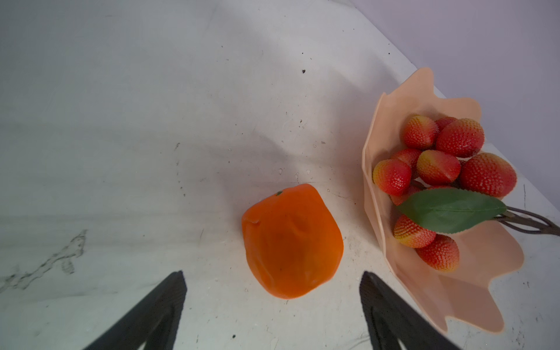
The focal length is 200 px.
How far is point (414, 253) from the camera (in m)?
0.23
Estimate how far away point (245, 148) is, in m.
0.19
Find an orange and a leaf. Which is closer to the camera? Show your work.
Orange: at (292, 237), depth ≈ 12.3 cm
Leaf: at (446, 210), depth ≈ 18.1 cm
Compare the depths: 12.3 < 18.1
Closer to the camera: orange
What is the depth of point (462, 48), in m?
0.32
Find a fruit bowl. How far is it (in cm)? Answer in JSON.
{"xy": [453, 294], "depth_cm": 21.0}
